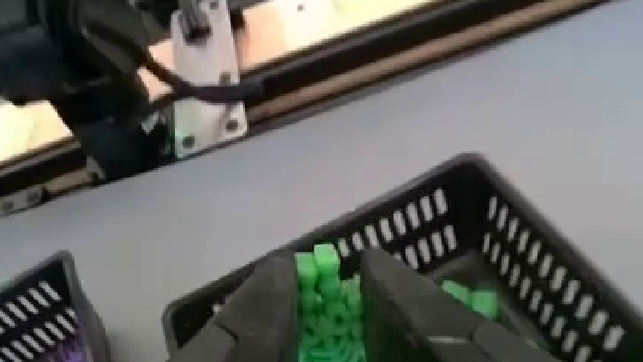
[request] Does the gap between the lens and point (372, 313) exceed 0.04 m?
[reply] yes
[request] Does the gap between the lens and point (532, 43) exceed 0.87 m?
[reply] no
[request] Does the gap between the lens and point (136, 86) exceed 0.8 m?
[reply] no
[request] Does the gap between the lens and point (167, 155) exceed 0.2 m?
[reply] yes
